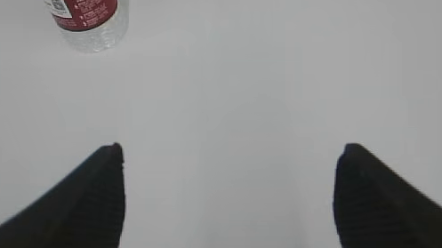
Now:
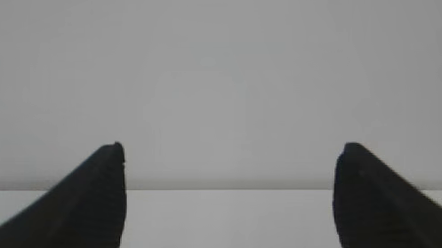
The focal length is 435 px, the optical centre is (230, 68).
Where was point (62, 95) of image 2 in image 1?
out of view
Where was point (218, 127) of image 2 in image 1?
out of view
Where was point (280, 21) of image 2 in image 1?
out of view
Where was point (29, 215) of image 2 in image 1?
on the gripper
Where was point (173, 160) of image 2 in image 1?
out of view
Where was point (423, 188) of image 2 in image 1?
out of view
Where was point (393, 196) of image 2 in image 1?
on the gripper
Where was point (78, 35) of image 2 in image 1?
out of view
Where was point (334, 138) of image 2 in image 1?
out of view
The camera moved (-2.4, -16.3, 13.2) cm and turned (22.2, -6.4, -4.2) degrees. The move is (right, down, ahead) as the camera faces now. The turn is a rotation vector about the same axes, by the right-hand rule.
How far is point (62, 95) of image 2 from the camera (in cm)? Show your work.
Match in image 1: out of view, so can't triangulate
Estimated depth ≈ 49.5 cm
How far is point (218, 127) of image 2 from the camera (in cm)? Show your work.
Match in image 1: out of view, so can't triangulate
Estimated depth ≈ 50.9 cm
